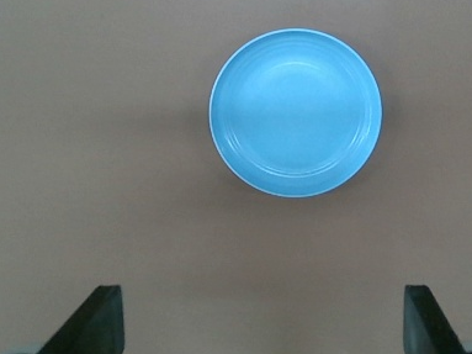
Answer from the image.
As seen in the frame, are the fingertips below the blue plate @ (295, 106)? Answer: yes
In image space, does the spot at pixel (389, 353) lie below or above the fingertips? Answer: below
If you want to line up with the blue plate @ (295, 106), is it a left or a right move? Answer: right
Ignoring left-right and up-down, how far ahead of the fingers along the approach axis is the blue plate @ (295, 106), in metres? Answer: 0.405
